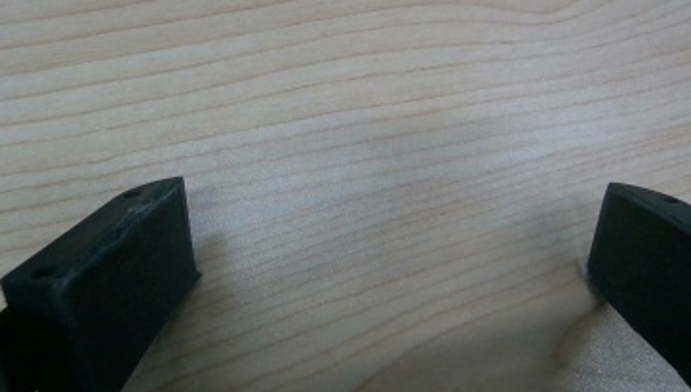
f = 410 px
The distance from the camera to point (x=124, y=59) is 0.136 metres.
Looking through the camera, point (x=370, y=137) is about 0.134 metres away.
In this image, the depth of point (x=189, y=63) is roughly 0.140 metres.
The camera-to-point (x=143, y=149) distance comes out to 0.126 metres.
